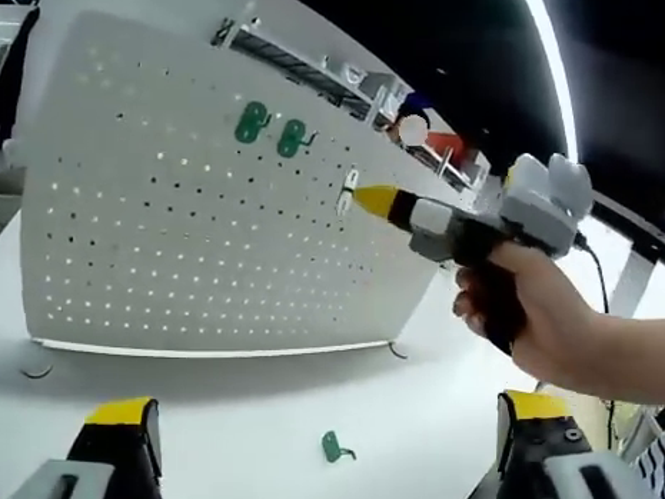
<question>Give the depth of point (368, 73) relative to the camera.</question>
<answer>277.9 centimetres</answer>
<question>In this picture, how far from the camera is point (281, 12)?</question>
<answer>217.4 centimetres</answer>
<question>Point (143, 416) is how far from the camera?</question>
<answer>7.5 centimetres</answer>
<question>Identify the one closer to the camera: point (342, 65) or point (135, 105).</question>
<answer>point (135, 105)</answer>
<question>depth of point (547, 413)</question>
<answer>7.1 centimetres</answer>
